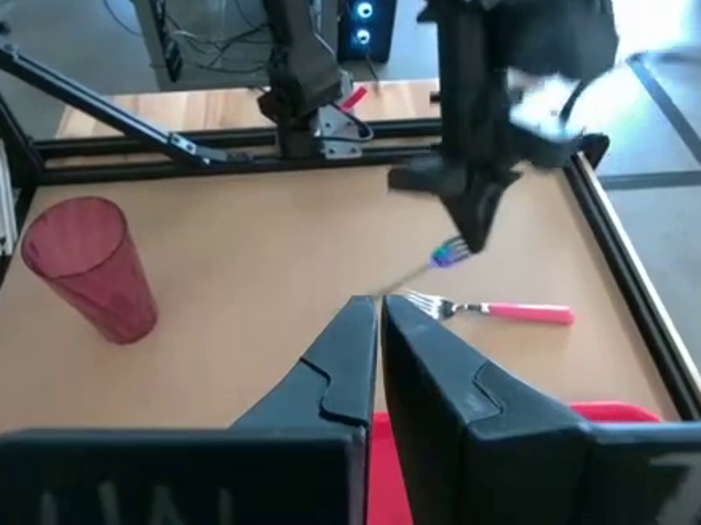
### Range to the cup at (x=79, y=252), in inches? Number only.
20.2

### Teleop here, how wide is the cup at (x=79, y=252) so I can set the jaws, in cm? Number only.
8.0

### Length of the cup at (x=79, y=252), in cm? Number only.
15.9

